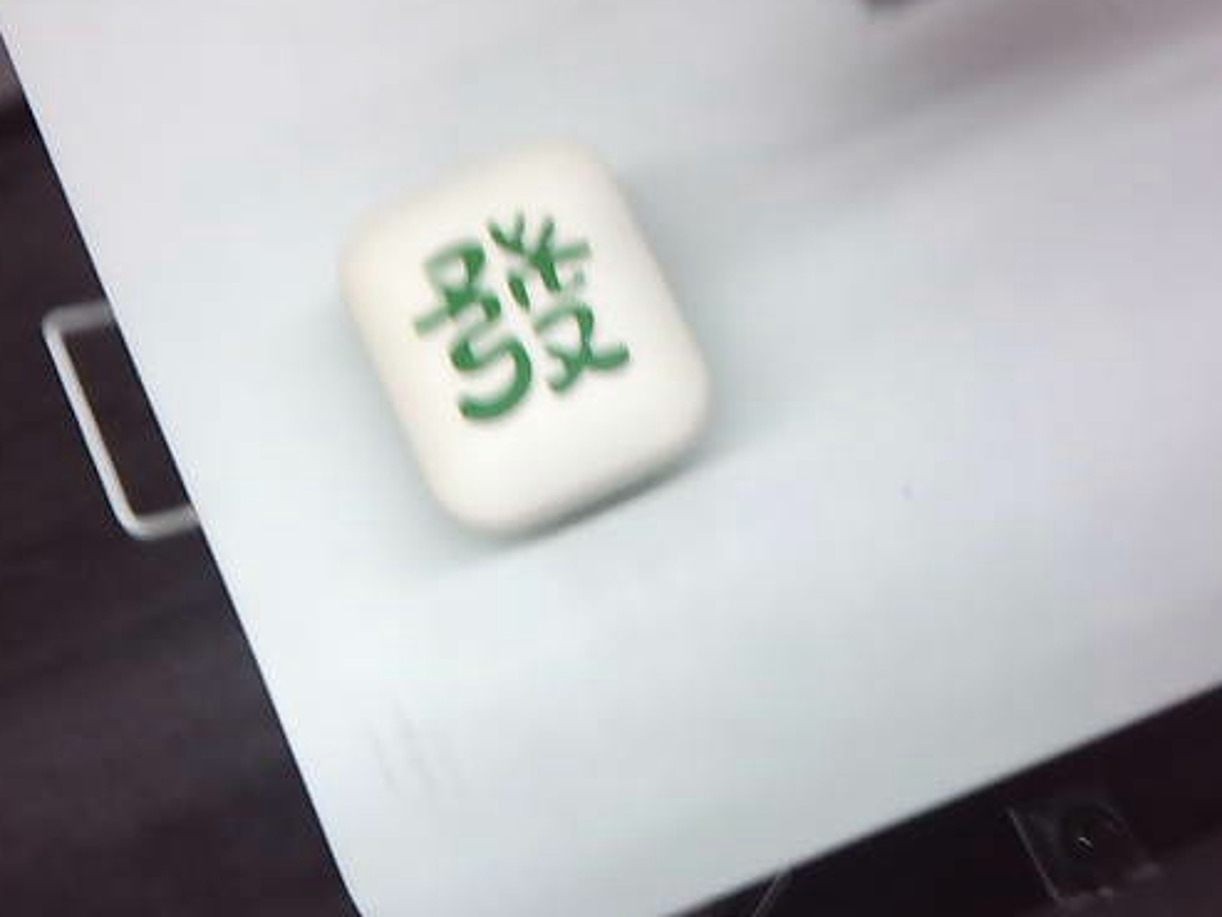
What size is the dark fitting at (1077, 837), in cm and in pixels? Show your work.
Actual size ≈ 7.5 cm
Edges: (1056, 797), (1107, 893)
Apparent size = √((1107 − 1056)² + (893 − 797)²) = 109 px
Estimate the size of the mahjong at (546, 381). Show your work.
Actual size ≈ 9.8 cm
Edges: (454, 183), (603, 501)
Apparent size = √((603 − 454)² + (501 − 183)²) = 351 px
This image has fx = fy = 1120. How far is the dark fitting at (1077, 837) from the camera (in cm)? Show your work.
Depth = focal length × actual size ÷ apparent size = 1120 × 7.5 ÷ 109 = 77.1 cm
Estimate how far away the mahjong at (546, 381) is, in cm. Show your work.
Depth = focal length × actual size ÷ apparent size = 1120 × 9.8 ÷ 351 = 31.3 cm
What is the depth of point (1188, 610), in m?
0.340
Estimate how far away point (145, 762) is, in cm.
103.3
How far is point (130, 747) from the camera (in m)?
1.035
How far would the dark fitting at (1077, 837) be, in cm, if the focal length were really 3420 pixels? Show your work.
Depth = focal length × actual size ÷ apparent size = 3420 × 7.5 ÷ 109 = 235.3 cm
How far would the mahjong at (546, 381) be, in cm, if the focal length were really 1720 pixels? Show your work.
Depth = focal length × actual size ÷ apparent size = 1720 × 9.8 ÷ 351 = 48.0 cm
